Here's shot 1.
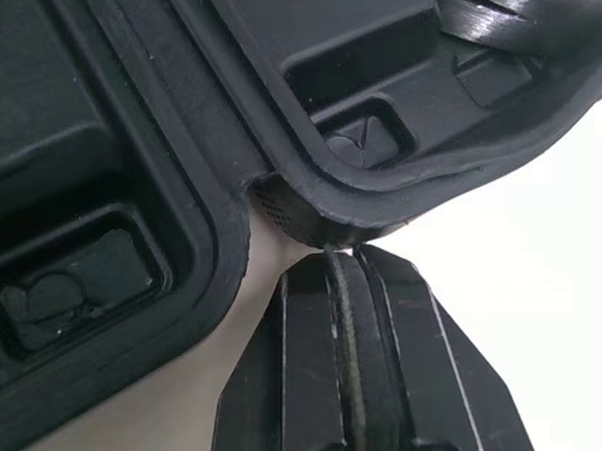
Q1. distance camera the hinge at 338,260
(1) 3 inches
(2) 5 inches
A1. 1

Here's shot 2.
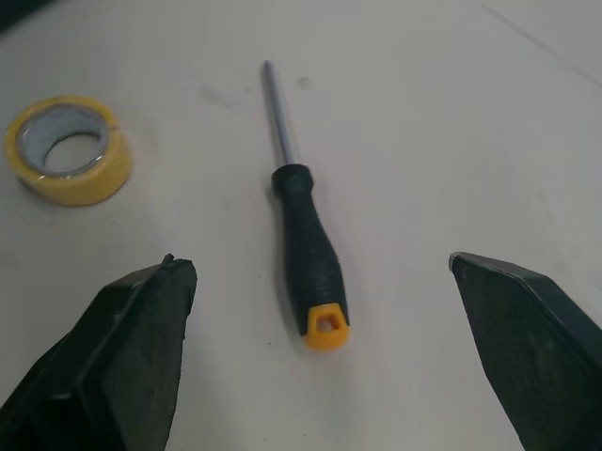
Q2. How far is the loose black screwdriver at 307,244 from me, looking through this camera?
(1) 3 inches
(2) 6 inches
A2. 2

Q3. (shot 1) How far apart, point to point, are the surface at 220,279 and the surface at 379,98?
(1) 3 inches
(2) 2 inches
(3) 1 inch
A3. 2

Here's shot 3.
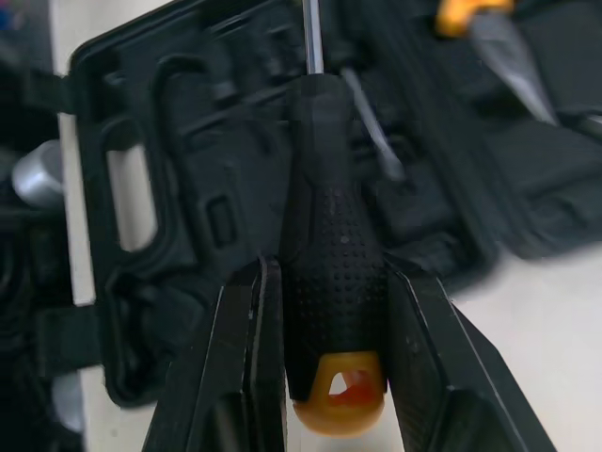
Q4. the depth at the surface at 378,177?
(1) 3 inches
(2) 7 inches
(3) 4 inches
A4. 2

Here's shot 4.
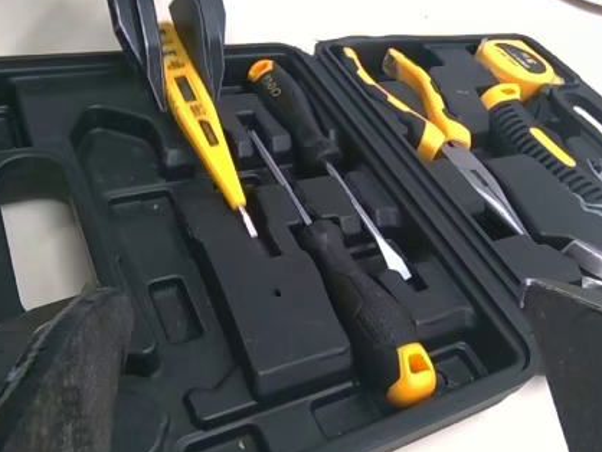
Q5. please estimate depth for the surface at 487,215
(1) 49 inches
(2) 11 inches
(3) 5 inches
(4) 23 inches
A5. 2

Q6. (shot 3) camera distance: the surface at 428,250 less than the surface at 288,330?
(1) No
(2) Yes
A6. 1

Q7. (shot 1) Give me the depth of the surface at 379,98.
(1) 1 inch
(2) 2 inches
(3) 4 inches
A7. 3

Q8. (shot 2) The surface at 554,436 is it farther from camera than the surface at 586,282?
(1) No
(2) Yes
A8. 1

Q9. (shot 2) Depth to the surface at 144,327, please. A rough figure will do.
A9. 3 inches.

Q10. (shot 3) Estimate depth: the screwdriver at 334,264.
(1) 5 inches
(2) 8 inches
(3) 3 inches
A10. 3

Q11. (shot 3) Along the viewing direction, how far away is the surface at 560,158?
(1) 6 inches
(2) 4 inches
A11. 1

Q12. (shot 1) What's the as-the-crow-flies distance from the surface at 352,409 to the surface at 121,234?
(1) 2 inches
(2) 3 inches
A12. 1

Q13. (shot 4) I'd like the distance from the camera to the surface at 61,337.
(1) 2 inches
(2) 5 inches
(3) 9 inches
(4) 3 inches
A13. 4

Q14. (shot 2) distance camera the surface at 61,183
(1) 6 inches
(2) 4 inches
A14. 1

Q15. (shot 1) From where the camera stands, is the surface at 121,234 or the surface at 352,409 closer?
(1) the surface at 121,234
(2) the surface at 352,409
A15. 2

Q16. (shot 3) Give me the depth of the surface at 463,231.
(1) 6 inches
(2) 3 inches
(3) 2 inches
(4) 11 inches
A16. 1

